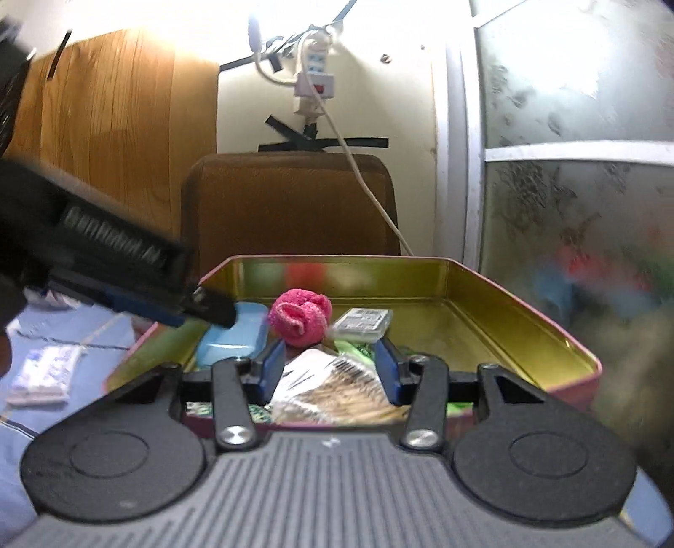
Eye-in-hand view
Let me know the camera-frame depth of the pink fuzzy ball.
11.8 in

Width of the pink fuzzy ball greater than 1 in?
Yes

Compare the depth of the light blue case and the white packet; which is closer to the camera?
The white packet

